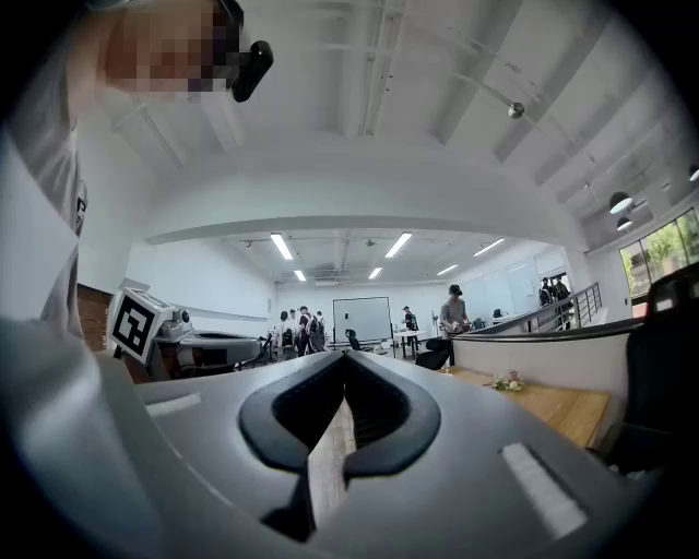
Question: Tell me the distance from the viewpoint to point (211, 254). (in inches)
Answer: 119.7in

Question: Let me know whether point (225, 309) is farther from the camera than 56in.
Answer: yes

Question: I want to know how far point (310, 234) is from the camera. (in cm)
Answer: 392.8cm

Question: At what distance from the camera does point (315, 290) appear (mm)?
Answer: 5313mm

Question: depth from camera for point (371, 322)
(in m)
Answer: 3.356m

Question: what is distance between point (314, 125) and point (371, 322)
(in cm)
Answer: 351.9cm

